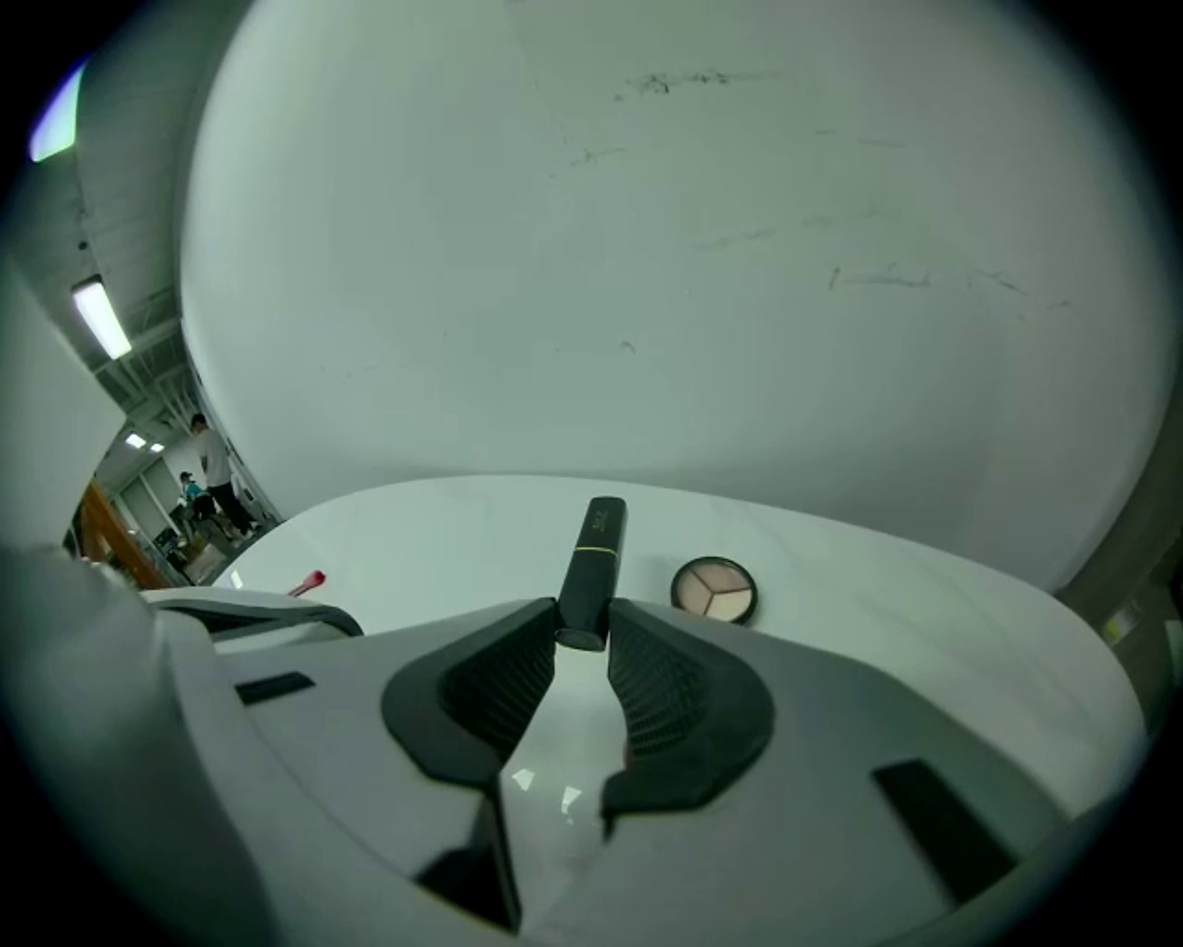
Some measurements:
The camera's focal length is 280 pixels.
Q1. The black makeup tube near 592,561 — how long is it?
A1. ~2.7 inches

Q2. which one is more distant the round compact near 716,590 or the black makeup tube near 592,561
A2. the round compact

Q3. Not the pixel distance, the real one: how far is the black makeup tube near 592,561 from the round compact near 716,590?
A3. ~3.3 inches

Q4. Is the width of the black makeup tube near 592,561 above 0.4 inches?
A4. yes

